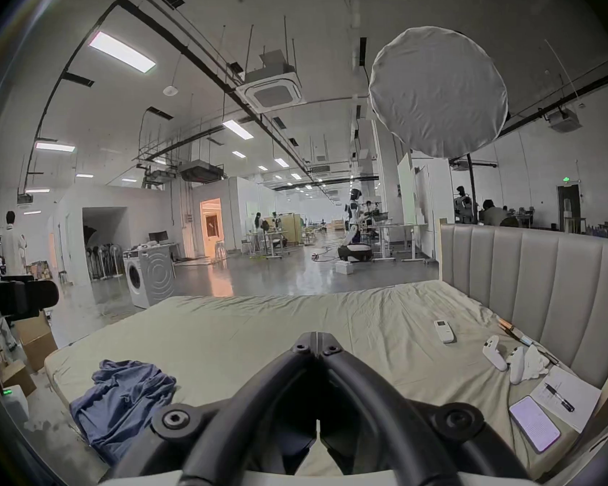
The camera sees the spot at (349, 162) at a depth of 794 cm.
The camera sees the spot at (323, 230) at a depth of 781 cm.
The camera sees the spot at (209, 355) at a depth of 63 cm.
